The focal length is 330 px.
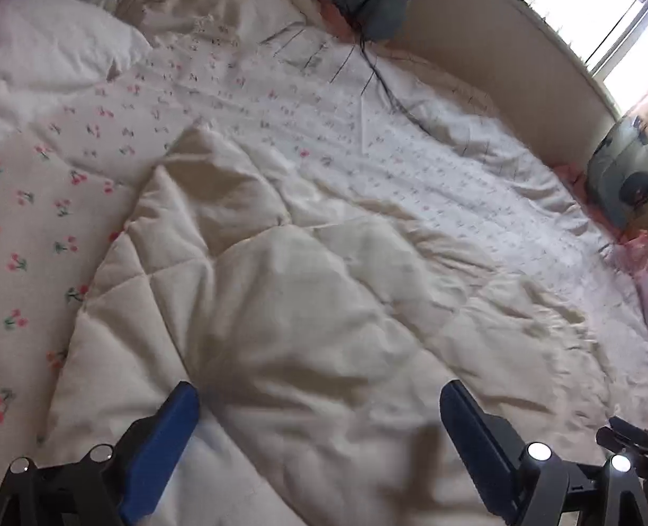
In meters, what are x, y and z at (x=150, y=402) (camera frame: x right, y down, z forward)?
(-0.064, 0.050, 0.100)

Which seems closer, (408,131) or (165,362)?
(165,362)

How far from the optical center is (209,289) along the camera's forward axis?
0.458ft

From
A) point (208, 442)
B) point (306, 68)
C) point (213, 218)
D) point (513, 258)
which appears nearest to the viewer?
point (208, 442)

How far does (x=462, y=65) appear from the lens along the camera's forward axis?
2.582 feet

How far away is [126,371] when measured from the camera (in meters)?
0.10

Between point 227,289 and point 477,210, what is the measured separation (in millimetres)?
409

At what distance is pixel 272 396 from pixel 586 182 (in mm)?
1388

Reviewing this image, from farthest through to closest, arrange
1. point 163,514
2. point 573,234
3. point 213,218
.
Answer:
point 573,234, point 213,218, point 163,514

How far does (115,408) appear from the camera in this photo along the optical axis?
9.2 centimetres

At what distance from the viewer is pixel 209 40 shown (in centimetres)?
38.3

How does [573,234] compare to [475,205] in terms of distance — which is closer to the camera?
[475,205]

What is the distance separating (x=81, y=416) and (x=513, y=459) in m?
0.14

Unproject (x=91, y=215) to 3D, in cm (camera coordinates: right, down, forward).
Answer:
(-14.0, -3.3, 16.2)

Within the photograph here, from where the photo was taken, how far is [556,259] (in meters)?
0.49

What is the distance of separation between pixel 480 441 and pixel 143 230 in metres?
0.17

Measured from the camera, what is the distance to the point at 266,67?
1.368ft

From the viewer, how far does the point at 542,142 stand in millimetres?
930

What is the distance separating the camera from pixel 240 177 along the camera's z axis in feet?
0.62

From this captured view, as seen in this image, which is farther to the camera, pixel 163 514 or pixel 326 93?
pixel 326 93

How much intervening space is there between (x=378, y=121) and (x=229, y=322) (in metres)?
0.44

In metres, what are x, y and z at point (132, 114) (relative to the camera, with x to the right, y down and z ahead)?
(-0.168, -0.138, 0.235)

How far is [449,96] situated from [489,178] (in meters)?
0.27
